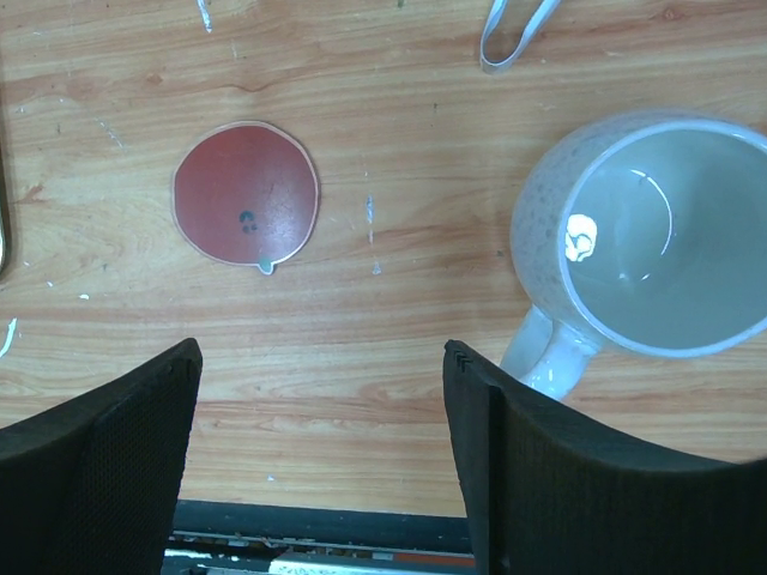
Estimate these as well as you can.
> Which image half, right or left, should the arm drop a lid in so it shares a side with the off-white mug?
right
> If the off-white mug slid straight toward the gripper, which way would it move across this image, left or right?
left
